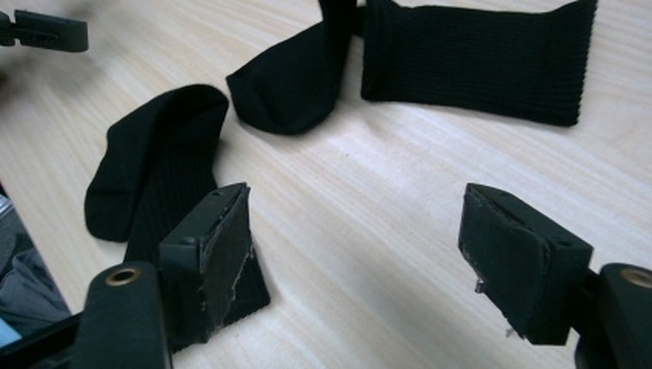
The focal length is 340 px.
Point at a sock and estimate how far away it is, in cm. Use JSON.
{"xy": [283, 88], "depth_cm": 20.5}
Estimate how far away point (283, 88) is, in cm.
20.5
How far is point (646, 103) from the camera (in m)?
0.16
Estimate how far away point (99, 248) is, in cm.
19.7
